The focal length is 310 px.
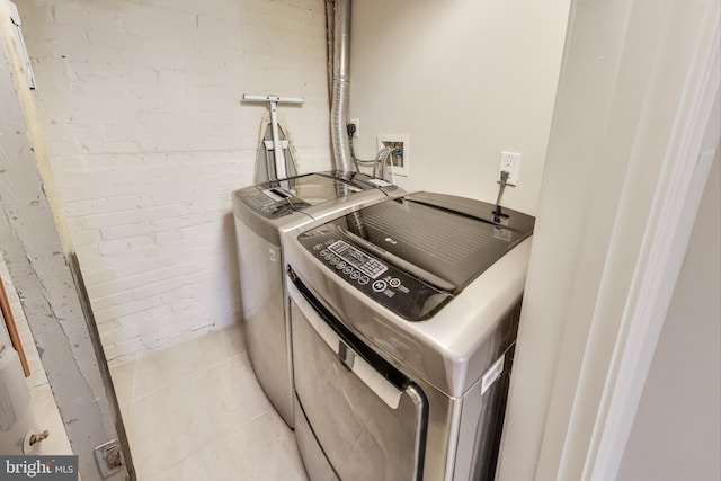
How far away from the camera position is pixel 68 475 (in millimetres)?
905

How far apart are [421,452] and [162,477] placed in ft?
3.77

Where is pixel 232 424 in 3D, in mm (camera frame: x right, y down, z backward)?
(-572, 821, -1370)

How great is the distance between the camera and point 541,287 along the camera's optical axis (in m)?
0.48

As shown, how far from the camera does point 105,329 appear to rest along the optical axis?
63.1 inches

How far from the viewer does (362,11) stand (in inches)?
64.4

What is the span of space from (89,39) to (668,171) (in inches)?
74.1

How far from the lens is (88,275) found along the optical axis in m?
1.50

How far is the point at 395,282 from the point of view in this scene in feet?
2.11

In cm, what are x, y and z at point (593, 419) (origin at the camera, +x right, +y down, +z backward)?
(35, 27, -46)

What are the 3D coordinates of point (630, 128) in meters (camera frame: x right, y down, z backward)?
(0.30, -0.13, -0.34)

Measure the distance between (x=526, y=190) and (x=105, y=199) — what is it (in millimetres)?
1837

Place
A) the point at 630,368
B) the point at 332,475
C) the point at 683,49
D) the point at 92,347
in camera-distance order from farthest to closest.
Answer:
the point at 332,475 → the point at 92,347 → the point at 630,368 → the point at 683,49

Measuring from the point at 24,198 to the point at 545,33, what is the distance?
1447mm

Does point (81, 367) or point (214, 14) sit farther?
point (214, 14)

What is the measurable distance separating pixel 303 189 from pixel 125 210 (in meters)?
0.88

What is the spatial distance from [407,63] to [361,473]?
1618 millimetres

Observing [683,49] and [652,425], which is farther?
[652,425]

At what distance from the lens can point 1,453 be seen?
843mm

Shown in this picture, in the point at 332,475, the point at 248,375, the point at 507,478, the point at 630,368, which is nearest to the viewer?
the point at 630,368

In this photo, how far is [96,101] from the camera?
1.32 metres

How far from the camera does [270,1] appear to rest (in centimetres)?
159

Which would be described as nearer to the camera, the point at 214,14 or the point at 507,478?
the point at 507,478
